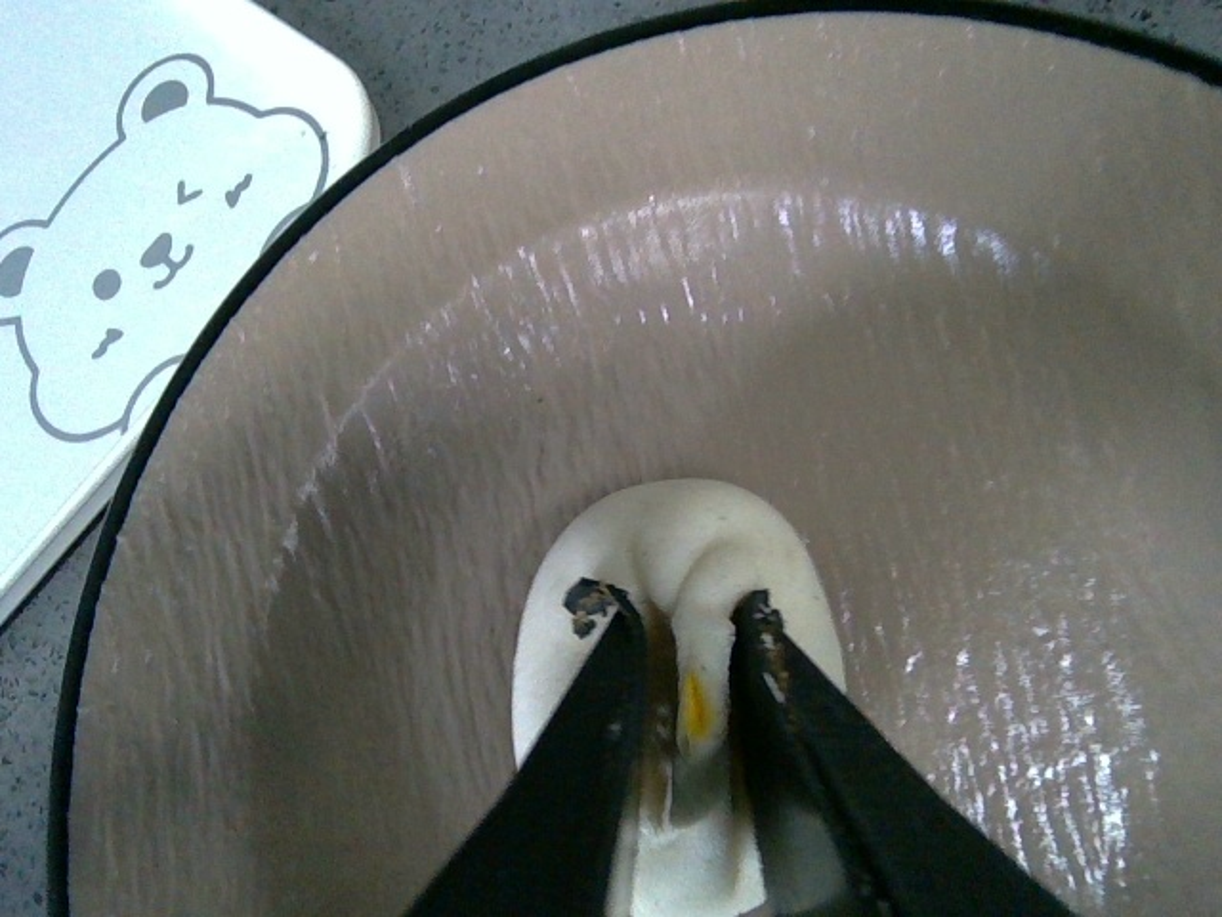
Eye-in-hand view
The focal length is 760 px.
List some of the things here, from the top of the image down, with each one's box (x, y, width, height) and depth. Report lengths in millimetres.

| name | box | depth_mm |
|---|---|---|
| white bear board | [0, 0, 378, 623] | 227 |
| beige plate | [69, 13, 1153, 902] | 126 |

